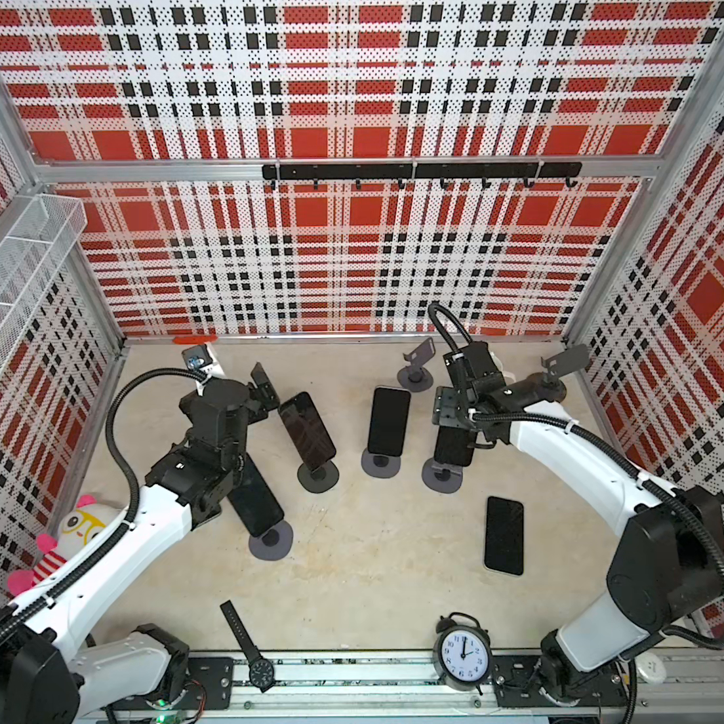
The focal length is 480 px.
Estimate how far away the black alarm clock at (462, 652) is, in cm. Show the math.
Opposite edges: (433, 646), (490, 657)
Actual size ≈ 9.2 cm
Size in the image = √((490 − 433)² + (657 − 646)²) = 58 px
Depth = focal length × actual size ÷ size in the image = 480 × 9.2 ÷ 58 = 76.1 cm
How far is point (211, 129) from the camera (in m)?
0.87
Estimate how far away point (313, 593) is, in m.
0.84
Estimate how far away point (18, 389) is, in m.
0.89
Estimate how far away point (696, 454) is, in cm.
86.0
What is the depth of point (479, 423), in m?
0.64
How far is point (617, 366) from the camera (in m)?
1.09
